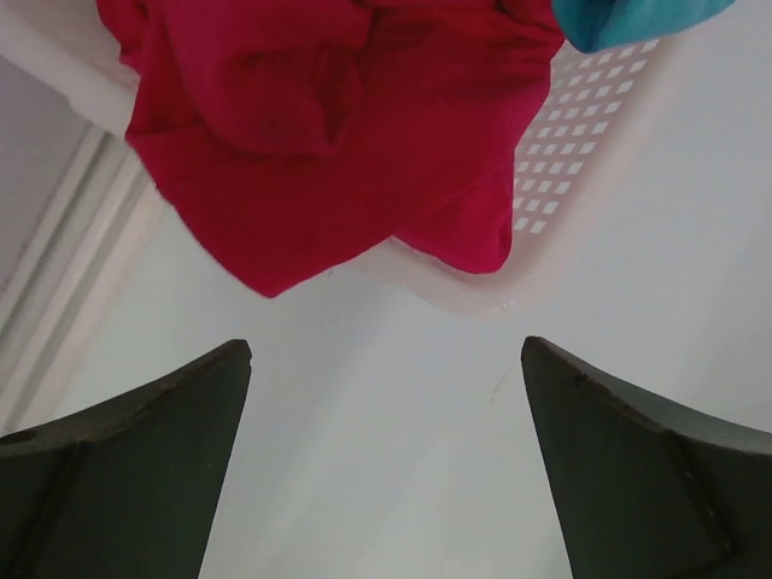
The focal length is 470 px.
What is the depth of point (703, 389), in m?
0.333
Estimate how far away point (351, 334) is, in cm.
29.7
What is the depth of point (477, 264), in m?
0.200
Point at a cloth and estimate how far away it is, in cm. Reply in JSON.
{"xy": [309, 132], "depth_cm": 15.4}
